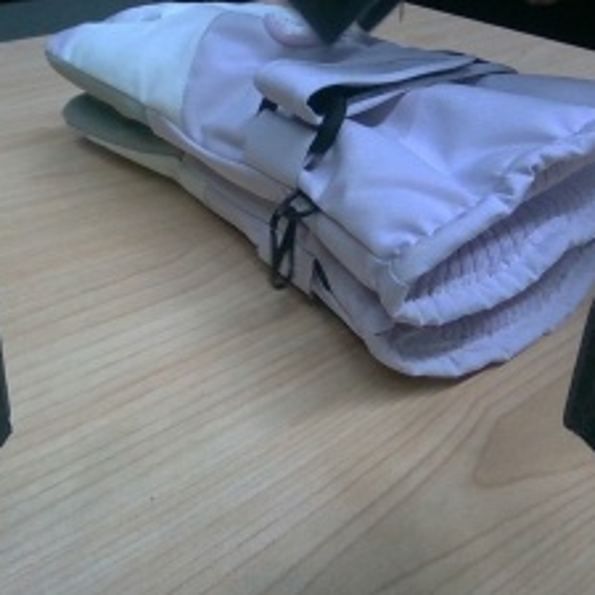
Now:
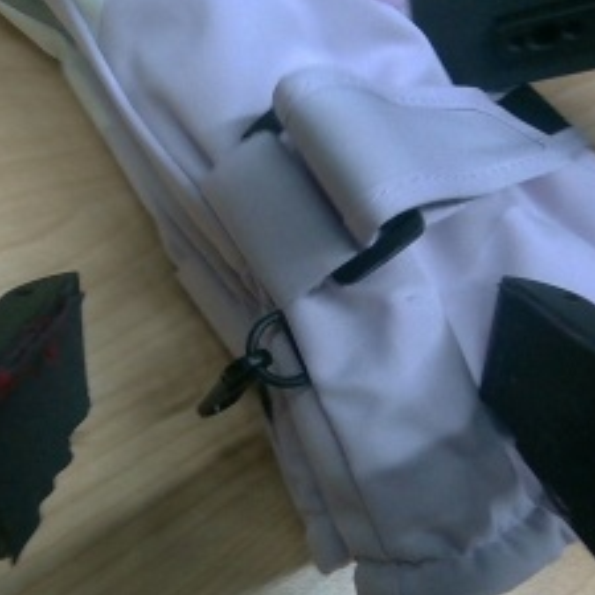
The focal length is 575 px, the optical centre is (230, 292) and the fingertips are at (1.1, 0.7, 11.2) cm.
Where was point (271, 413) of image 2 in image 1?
[324, 280]
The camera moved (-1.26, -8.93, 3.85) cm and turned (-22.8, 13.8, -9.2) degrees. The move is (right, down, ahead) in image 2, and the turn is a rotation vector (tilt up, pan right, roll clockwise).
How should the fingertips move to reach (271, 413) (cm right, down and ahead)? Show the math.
Match in image 1: (324, 280)
Lens distortion: small
Without the rotation = (324, 280) rotated by (22.8, -13.8, 9.2) degrees = (206, 43)
Shift in y = 43 − 413 = -370 px
Pixels from centre = 43 − 292 = -249 px
Depth = (focal length × move down − pixels from centre × move ahead) ÷ shift = (575 × (-8.93) − (-249) × 3.85) ÷ (-370) = (-5134.75 − (-958.65)) ÷ (-370) = -4176.1 ÷ (-370) = 11.3 cm
Right of the camera = (x − centre x) × depth ÷ focal length = (271 − 230) × 11.3 ÷ 575 = 0.8 cm
Down from the camera = (y − centre y) × depth ÷ focal length = (413 − 292) × 11.3 ÷ 575 = 2.4 cm
From the fingertips = (right, down, depth) − fingertips = (0.8, 2.4, 11.3) − (1.1, 0.7, 11.2) = (-0.3, 1.7, 0.1) cm
Between the fingers? maybe
